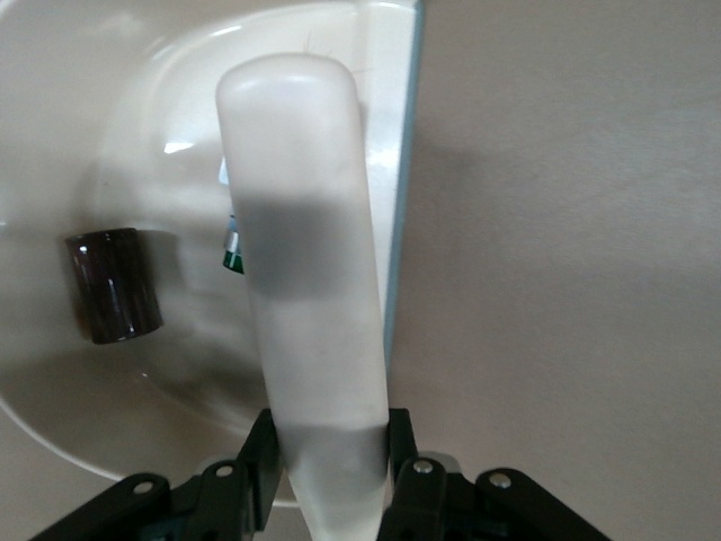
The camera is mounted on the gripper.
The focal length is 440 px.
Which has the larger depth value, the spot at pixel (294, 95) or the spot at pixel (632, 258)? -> The spot at pixel (632, 258).
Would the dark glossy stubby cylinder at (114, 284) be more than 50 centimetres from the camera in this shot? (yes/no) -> No.
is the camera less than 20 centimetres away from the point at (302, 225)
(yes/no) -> Yes.
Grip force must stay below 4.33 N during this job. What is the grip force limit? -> The grip force limit is 4.33 N.
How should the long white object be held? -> Firmly, but without squeezing too hard
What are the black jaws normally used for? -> They are used for grasping and holding objects.
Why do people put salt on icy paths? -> Salt lowers the freezing point of water, which helps melt the ice.
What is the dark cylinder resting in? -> A pale, glossy container
